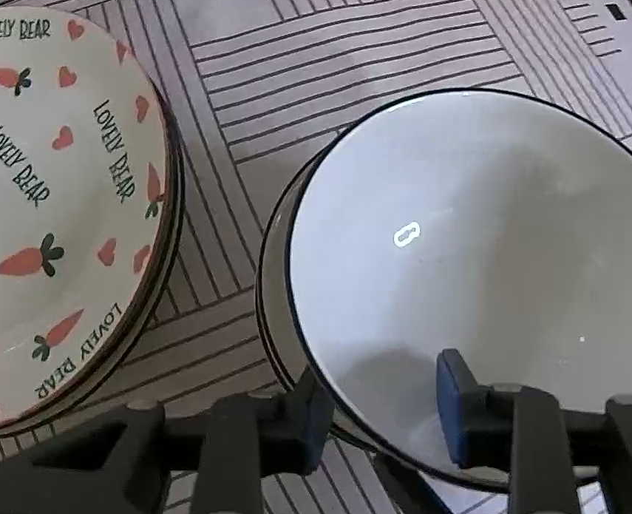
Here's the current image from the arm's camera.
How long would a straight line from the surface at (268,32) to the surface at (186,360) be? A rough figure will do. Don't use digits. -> eighteen centimetres
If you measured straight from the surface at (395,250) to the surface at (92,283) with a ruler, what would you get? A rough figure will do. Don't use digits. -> thirteen centimetres
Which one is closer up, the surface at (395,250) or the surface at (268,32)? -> the surface at (395,250)
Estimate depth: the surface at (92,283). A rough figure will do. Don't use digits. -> twenty-one centimetres
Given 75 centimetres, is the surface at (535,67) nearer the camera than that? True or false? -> true
